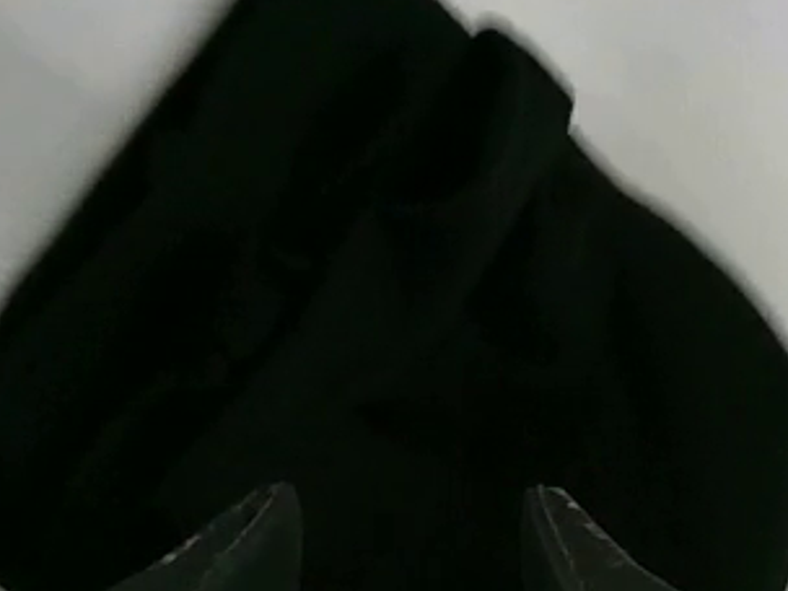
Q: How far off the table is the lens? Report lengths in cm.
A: roughly 19.9 cm
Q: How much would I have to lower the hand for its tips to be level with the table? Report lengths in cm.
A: roughly 7.6 cm
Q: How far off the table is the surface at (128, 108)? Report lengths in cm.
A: roughly 0.0 cm
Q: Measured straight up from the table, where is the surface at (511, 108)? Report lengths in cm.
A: roughly 2.2 cm
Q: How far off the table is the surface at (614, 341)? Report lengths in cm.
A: roughly 1.6 cm
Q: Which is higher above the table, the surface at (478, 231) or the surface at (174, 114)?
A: the surface at (478, 231)
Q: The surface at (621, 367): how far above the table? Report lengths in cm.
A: roughly 1.7 cm
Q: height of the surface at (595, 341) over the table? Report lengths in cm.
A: roughly 1.5 cm
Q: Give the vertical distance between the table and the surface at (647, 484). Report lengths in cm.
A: roughly 2.1 cm
